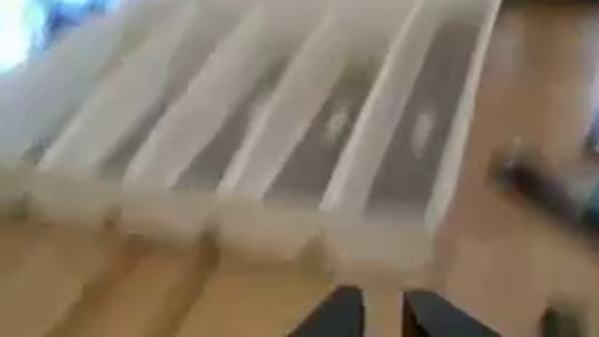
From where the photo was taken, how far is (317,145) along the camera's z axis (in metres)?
0.446

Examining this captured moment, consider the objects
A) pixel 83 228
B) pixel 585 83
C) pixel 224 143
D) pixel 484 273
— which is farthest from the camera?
pixel 585 83

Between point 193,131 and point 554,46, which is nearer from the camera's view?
point 193,131

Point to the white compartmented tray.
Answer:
(271,98)

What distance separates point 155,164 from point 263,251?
0.289ft

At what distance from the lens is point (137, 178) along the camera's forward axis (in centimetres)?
38.4

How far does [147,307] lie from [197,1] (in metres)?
0.330

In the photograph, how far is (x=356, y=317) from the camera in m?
0.092

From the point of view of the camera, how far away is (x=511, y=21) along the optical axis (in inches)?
24.73

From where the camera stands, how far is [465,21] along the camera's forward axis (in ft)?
1.870

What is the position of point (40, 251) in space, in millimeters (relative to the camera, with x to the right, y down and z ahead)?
(-147, 47, 382)

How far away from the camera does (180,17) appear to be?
570 mm

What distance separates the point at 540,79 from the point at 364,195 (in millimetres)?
218

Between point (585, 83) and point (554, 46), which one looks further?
point (554, 46)

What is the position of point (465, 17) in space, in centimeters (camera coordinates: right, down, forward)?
(14.1, -12.7, 56.8)

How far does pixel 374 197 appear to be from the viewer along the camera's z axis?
0.398m

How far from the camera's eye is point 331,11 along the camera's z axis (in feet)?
1.897

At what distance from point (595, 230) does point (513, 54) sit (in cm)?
24.1
